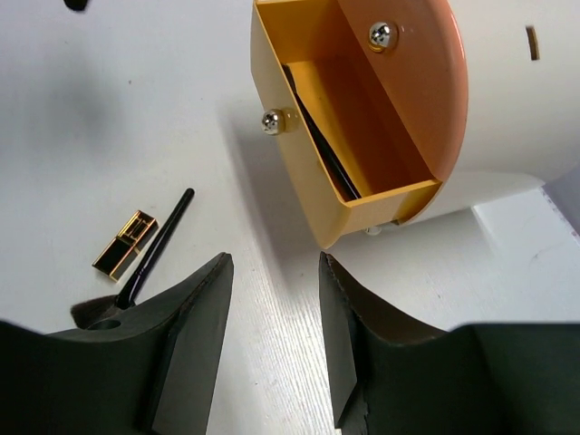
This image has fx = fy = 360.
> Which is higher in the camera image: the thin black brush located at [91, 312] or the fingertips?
The fingertips.
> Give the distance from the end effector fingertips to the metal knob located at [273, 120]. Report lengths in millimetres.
186 millimetres.
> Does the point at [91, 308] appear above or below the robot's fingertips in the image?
Below.
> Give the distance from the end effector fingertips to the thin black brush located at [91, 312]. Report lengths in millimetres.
287 millimetres.
